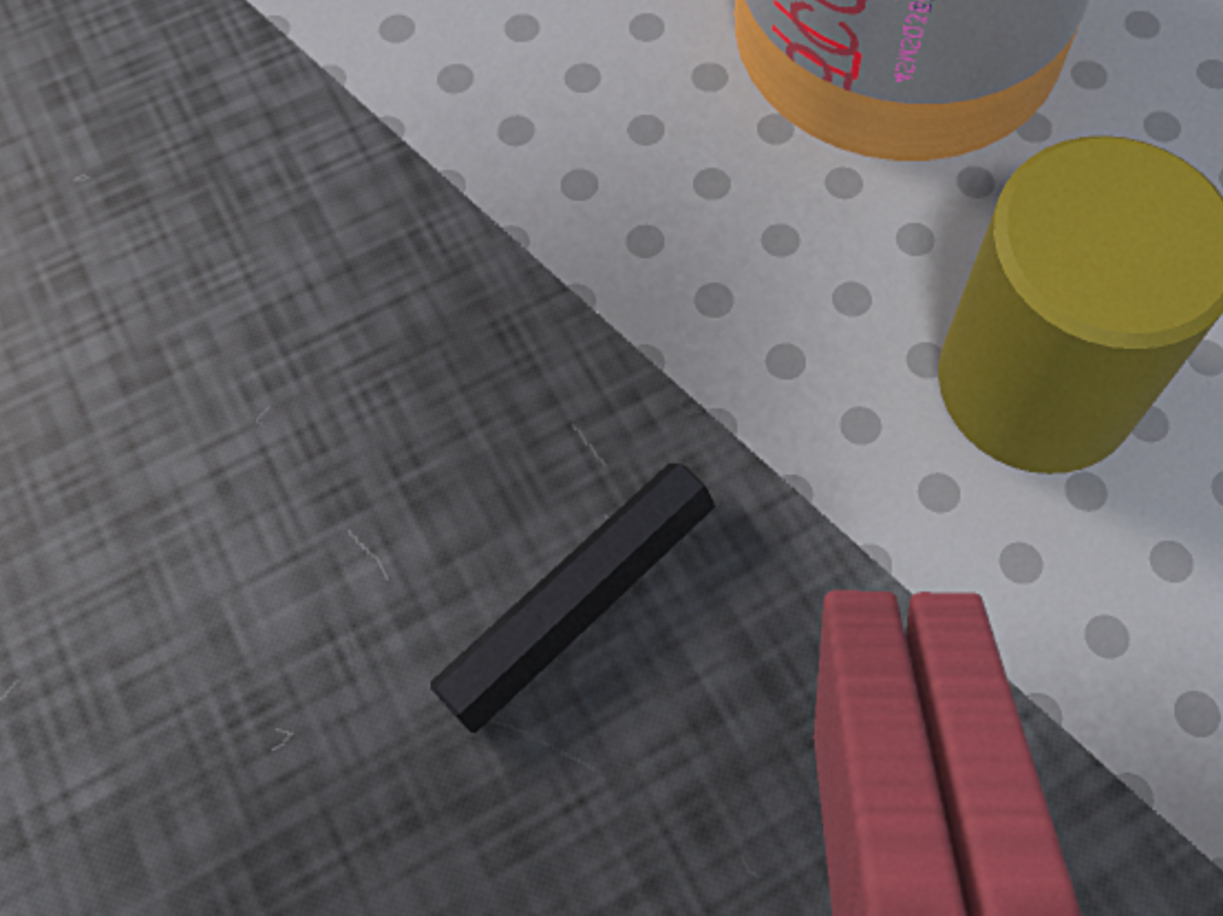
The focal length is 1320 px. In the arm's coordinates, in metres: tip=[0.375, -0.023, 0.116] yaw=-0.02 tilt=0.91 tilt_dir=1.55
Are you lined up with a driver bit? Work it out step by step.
Driver bit: at (572, 597)
Spot straight below the gripper: (815, 795)
Offset right in the image: about -0.031 m
Offset up in the image: about 0.024 m
Image right, in the arm's axes = (cos(yaw), sin(yaw)) = (cos(-0.02), sin(-0.02)) = (1.000, -0.020)
Image up, in the arm's axes = (-sin(yaw), cos(yaw)) = (0.020, 1.000)
Move = offset right * image right + offset up * image up = -0.031 * (1.000, -0.020) + 0.024 * (0.020, 1.000) = (-0.031, 0.025) m
Goal = tip + move = (0.375, -0.023) + (-0.031, 0.025) = (0.344, 0.002) m
Distance to move = sqrt((-0.031)^2 + 0.025^2) = 0.040 m
Lined up (within 0.02 m)? 0.040 >= 0.02, so no
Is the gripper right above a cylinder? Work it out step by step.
Cylinder: at (1085, 301)
Spot straight below the gripper: (815, 795)
Offset right in the image: about 0.029 m
Offset up in the image: about 0.051 m
Image right, in the arm's axes = (cos(yaw), sin(yaw)) = (cos(-0.02), sin(-0.02)) = (1.000, -0.020)
Image up, in the arm's axes = (-sin(yaw), cos(yaw)) = (0.020, 1.000)
Move = offset right * image right + offset up * image up = 0.029 * (1.000, -0.020) + 0.051 * (0.020, 1.000) = (0.030, 0.050) m
Goal = tip + move = (0.375, -0.023) + (0.030, 0.050) = (0.405, 0.027) m
Distance to move = sqrt(0.030^2 + 0.050^2) = 0.058 m
Lined up (within 0.02 m)? 0.058 >= 0.02, so no
